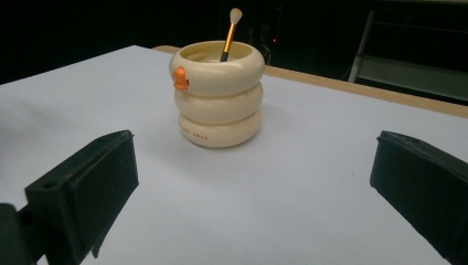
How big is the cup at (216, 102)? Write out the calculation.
Real size ≈ 12.7 cm
Endpoints: (216, 41), (216, 147)
Size in pixels = 147 − 41 = 106 px
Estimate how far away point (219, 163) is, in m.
0.256
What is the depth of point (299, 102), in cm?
36.2
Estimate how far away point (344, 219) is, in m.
0.197
